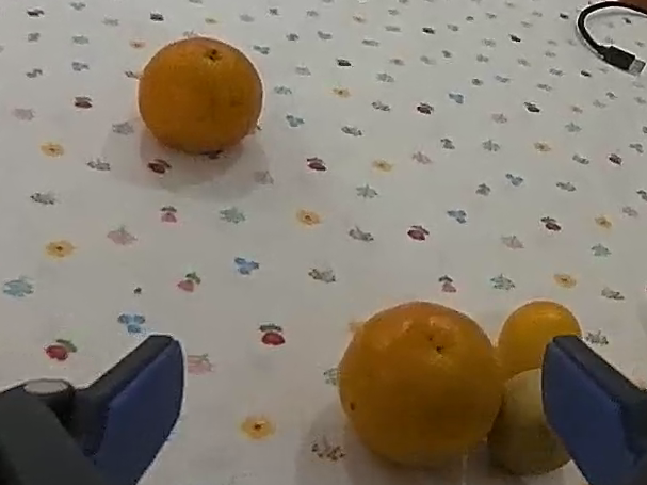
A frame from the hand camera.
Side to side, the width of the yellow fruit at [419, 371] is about thirty-seven millimetres.
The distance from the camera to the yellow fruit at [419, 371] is one hundred seventy millimetres.
